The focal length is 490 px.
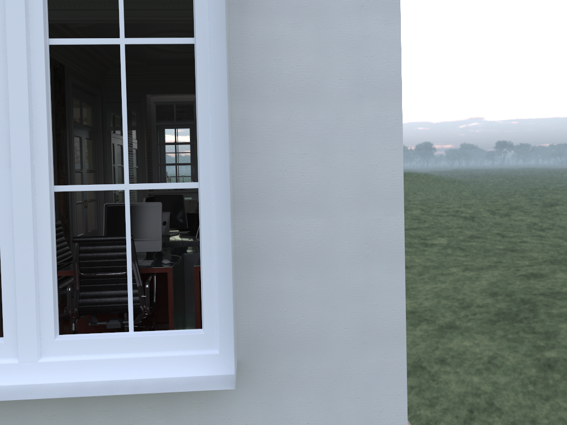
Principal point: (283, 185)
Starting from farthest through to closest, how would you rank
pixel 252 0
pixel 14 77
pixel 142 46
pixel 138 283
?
pixel 142 46
pixel 138 283
pixel 252 0
pixel 14 77

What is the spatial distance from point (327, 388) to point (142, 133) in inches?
236

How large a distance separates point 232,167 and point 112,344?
81cm

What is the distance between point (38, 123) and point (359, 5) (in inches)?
52.0

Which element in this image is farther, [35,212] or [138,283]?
[138,283]

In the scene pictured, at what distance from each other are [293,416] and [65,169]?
4760mm

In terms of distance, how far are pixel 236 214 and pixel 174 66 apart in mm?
5499

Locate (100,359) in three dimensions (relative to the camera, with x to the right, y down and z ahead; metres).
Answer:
(-0.68, 0.65, 1.82)

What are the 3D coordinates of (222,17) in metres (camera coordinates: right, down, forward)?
(-0.23, -0.62, 1.82)

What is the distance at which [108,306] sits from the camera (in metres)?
3.61

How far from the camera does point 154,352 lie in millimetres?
1851

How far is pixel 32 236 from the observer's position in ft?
5.90

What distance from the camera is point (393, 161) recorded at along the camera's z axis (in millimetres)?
2013

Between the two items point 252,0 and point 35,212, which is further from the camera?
point 252,0

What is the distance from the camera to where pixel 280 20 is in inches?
77.6

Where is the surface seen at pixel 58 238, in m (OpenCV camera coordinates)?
(-2.20, 0.52, 4.78)

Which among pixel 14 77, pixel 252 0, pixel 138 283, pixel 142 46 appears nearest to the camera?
pixel 14 77

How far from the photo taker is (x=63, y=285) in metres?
4.58

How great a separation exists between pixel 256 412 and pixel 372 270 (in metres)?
0.75

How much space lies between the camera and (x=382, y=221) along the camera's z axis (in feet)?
6.61

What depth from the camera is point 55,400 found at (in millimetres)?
1951

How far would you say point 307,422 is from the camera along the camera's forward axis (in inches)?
79.4
